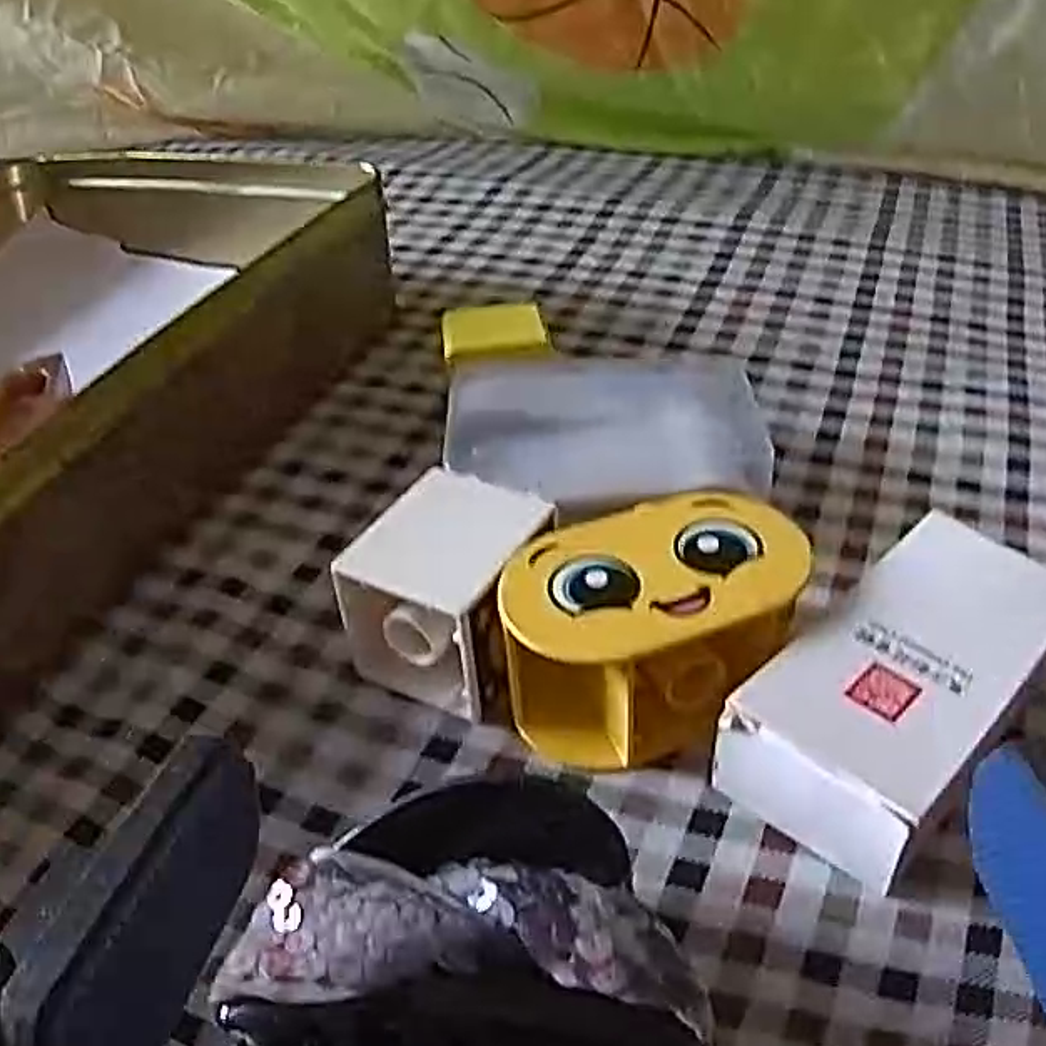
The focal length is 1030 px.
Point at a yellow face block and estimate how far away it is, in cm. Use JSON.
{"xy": [640, 612], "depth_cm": 18.4}
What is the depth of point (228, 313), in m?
0.258
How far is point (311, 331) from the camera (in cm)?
29.9
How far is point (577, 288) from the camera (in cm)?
36.5
